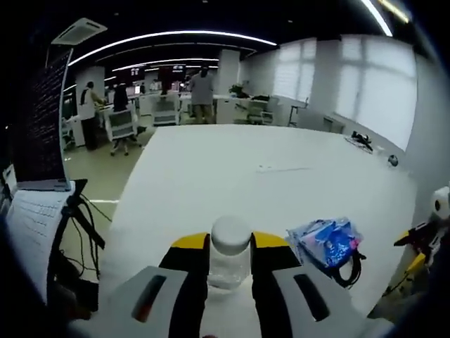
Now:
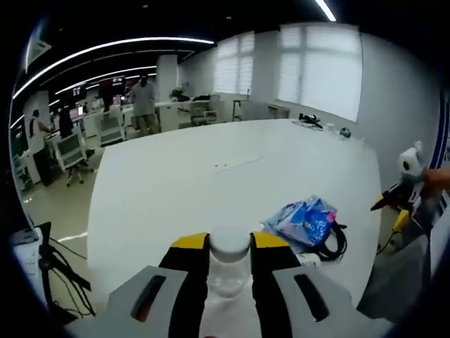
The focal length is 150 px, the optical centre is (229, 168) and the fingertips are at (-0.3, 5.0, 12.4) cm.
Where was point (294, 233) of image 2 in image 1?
[314, 249]
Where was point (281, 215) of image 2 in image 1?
[308, 229]
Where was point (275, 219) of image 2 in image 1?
[302, 231]
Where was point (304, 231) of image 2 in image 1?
[324, 250]
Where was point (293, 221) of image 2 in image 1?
[317, 237]
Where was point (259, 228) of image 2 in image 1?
[283, 235]
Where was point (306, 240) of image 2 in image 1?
[322, 259]
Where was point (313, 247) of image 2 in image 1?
[326, 268]
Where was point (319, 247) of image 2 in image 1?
[332, 271]
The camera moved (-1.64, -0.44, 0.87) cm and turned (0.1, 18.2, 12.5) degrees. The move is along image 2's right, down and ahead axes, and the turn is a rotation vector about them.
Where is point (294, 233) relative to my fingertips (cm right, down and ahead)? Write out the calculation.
In image 1: (314, 249)
Lens distortion: too large to triangulate
Estimated depth ≈ 25.9 cm
Right of the camera ≈ 13.0 cm
Down from the camera ≈ 12.9 cm
Offset = (right, down, depth) - fingertips = (13.0, 12.9, 25.9) - (-0.3, 5.0, 12.4) = (13.3, 7.9, 13.5) cm
Between the fingers? no
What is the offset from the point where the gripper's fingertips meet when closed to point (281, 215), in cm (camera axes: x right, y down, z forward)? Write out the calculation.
In image 1: (308, 229)
Lens distortion: too large to triangulate
Estimated depth ≈ 34.1 cm
Right of the camera ≈ 12.7 cm
Down from the camera ≈ 11.6 cm
Offset = (right, down, depth) - fingertips = (12.7, 11.6, 34.1) - (-0.3, 5.0, 12.4) = (13.0, 6.6, 21.7) cm
Between the fingers? no
